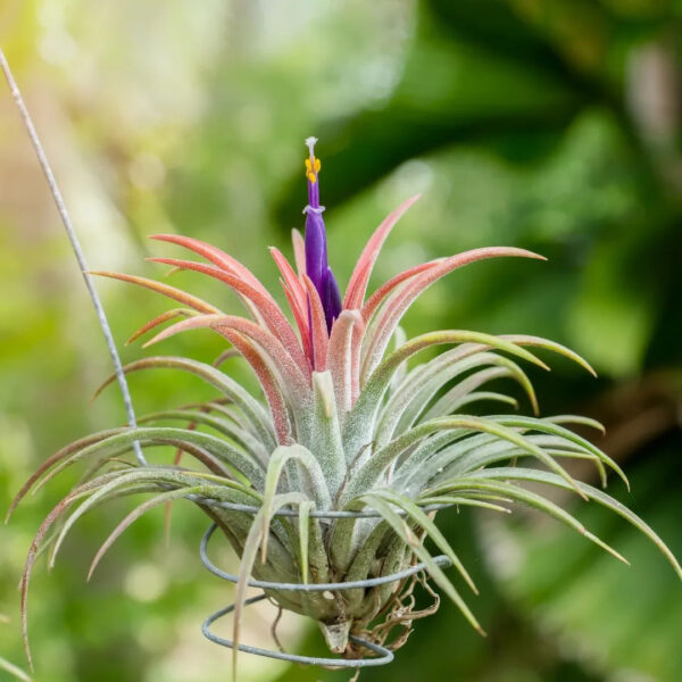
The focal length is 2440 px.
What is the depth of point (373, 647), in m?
0.402
